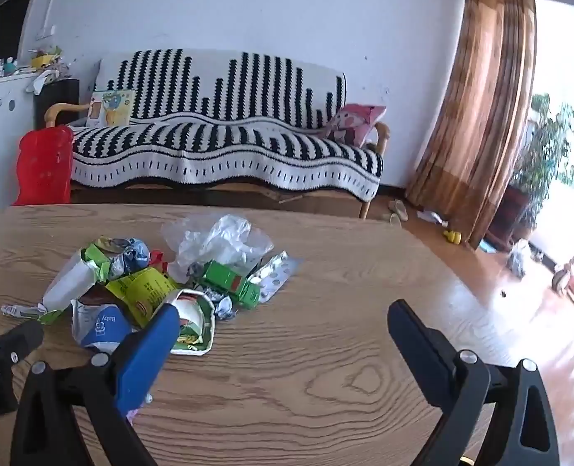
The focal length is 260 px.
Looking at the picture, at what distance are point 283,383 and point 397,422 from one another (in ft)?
0.442

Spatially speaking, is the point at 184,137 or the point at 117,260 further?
the point at 184,137

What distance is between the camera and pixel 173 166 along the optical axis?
877 millimetres

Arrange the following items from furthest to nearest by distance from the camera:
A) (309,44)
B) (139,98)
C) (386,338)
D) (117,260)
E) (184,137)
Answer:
(309,44), (139,98), (184,137), (386,338), (117,260)

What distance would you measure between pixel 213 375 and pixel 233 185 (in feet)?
2.871

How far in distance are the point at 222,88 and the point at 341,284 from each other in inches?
52.23

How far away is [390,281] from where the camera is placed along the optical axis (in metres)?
0.405

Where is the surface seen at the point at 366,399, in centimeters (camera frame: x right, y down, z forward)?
(8.5, 17.7, 22.0)

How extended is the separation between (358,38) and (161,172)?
162.0 centimetres

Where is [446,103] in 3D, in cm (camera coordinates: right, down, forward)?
(137.8, -111.2, 166.3)

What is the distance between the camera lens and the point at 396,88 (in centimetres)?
164.6

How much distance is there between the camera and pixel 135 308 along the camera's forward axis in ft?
0.756

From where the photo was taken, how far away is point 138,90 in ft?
3.603

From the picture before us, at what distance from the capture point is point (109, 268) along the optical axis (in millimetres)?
247

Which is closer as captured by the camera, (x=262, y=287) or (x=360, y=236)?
(x=262, y=287)

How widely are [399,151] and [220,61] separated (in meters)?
1.587

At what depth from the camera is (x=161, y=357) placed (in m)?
0.084

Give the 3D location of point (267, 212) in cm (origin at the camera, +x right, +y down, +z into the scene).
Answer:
(-4.0, -4.3, 53.1)

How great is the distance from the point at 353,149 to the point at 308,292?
3.094 ft

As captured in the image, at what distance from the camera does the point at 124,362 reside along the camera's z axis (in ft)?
0.206

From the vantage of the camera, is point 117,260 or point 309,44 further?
point 309,44

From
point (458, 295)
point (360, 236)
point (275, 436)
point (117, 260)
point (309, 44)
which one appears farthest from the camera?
point (309, 44)

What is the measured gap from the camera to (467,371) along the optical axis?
5.6cm
